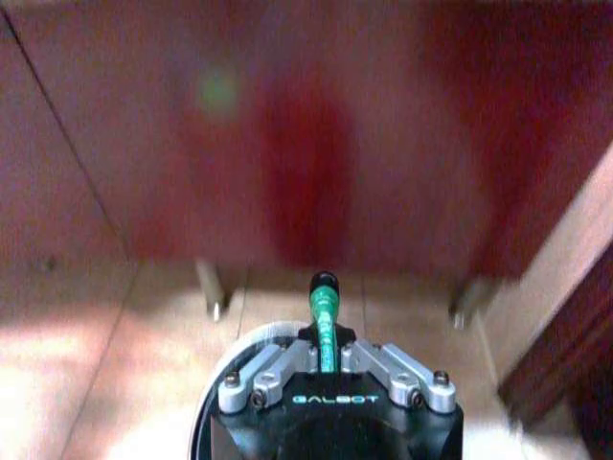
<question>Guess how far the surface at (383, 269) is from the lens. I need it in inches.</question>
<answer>23.1</answer>
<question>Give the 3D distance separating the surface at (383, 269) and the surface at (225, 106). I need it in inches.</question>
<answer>13.9</answer>
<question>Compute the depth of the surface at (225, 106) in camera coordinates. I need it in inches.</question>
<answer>16.3</answer>
